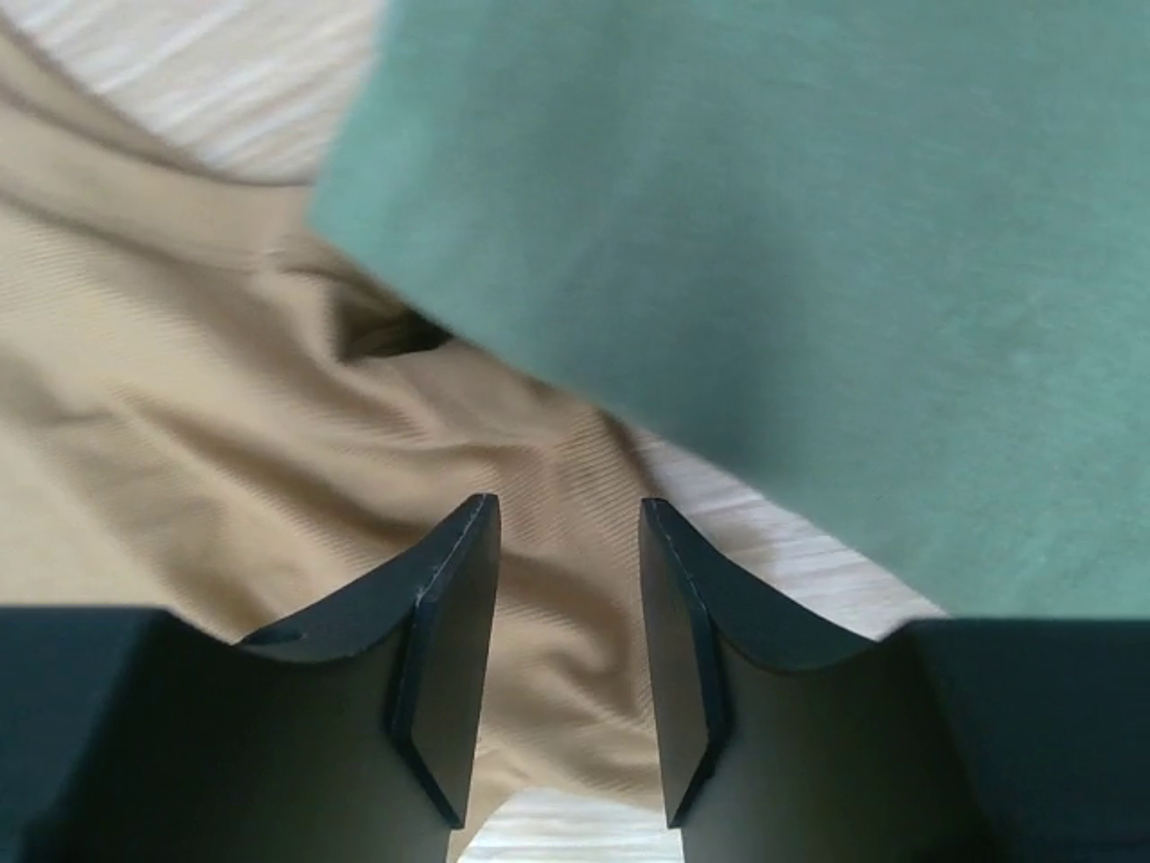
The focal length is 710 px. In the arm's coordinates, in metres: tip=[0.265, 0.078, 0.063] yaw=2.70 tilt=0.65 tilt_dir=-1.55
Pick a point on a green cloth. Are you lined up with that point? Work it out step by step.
Green cloth: at (757, 301)
Where the gripper would land, going straight down: (619, 453)
Error right in the picture ~ 0.034 m
Error up in the picture ~ 0.044 m
Picture right, in the arm's axes = (cos(yaw), sin(yaw)) = (cos(2.70), sin(2.70)) = (-0.904, 0.427)
Picture up, in the arm's axes = (-sin(yaw), cos(yaw)) = (-0.427, -0.904)
Move = error right * picture right + error up * picture up = 0.034 * (-0.904, 0.427) + 0.044 * (-0.427, -0.904) = (-0.050, -0.025) m
Target = tip + move = (0.265, 0.078) + (-0.050, -0.025) = (0.215, 0.053) m
Length of the move = sqrt((-0.050)**2 + (-0.025)**2) = 0.056 m
Lined up (within 0.02 m)? 0.056 >= 0.02, so no
